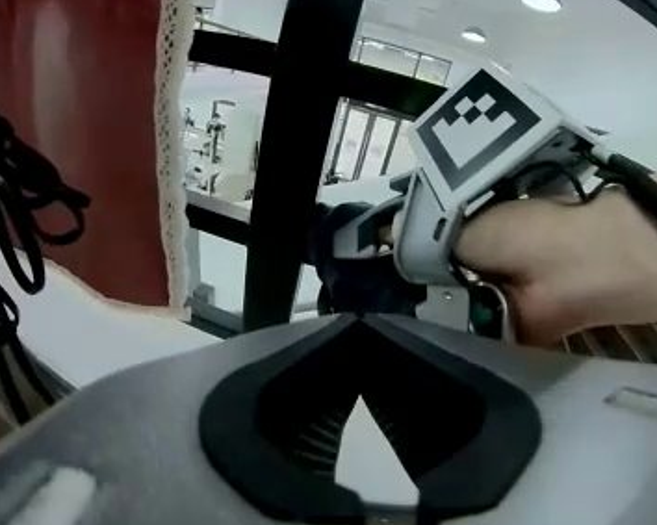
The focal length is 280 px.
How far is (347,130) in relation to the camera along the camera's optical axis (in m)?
7.292

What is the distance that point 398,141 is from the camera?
7253mm

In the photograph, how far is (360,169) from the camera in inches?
310.44

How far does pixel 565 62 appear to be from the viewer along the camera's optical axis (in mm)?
2796

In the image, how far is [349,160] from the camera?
7782 millimetres

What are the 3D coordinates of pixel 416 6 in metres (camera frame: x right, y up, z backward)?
(1.733, 5.007, -3.880)

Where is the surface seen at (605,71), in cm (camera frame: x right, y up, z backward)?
(366.5, 221.8, -206.2)

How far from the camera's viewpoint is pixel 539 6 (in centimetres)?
182.6

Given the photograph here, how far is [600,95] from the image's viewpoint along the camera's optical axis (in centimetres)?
229.1

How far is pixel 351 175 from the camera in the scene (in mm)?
8028

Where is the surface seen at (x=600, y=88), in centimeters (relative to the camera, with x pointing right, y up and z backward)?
(366.4, 206.0, -225.0)

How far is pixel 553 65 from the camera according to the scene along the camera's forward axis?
3.080 meters
